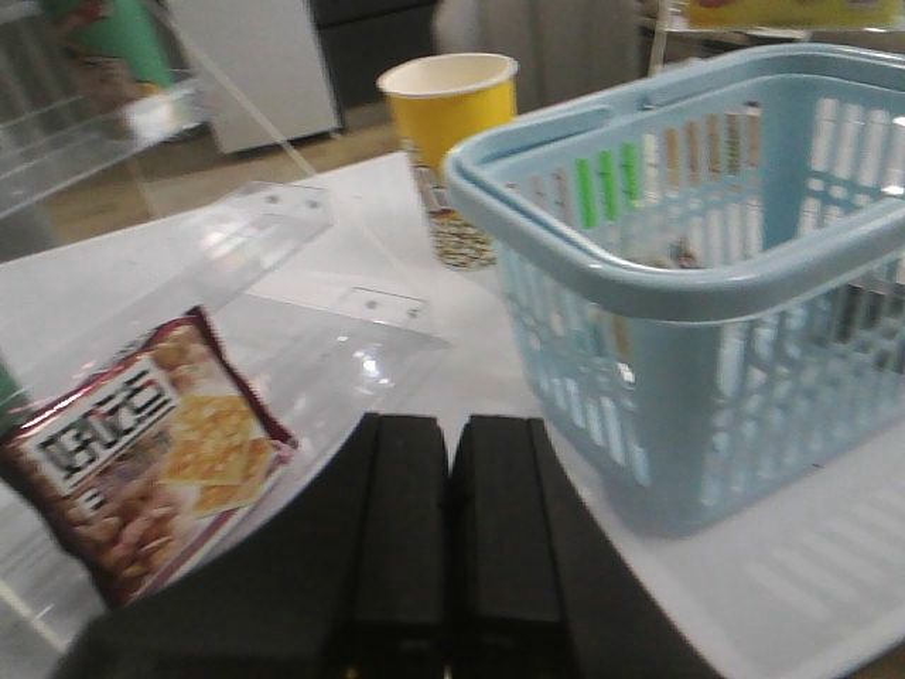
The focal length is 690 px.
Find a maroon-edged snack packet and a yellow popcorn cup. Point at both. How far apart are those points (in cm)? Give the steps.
Maroon-edged snack packet: at (149, 460), depth ≈ 38.9 cm
Yellow popcorn cup: at (444, 98), depth ≈ 56.6 cm
Difference across the image ≈ 30.3 cm
Depth difference = 56.6 − 38.9 = 17.7 cm
Total distance = √(difference across the image² + depth difference²) = √(30.3² + 17.7²) = 35.1 cm
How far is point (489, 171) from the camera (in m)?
0.435
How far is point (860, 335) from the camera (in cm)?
37.5
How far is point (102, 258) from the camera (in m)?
0.813
